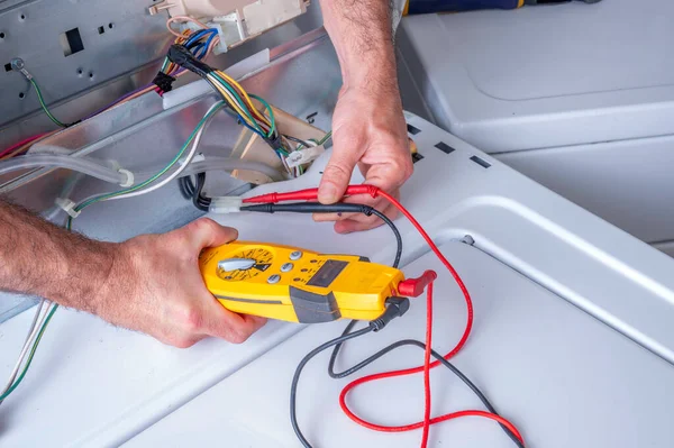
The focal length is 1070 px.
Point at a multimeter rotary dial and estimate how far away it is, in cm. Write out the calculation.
Pixel: (245, 264)
Endpoints: (218, 273), (273, 255)
Span in pixels = √((273 - 218)² + (273 - 255)²) = 58 px
Physical span ≈ 4.8 cm
Distance from the camera = focal length × physical span / span in pixels = 1070 × 4.8 / 58 = 88.6 cm
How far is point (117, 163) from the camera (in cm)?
98.6
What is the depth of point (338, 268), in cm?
85.4
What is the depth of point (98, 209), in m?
1.002
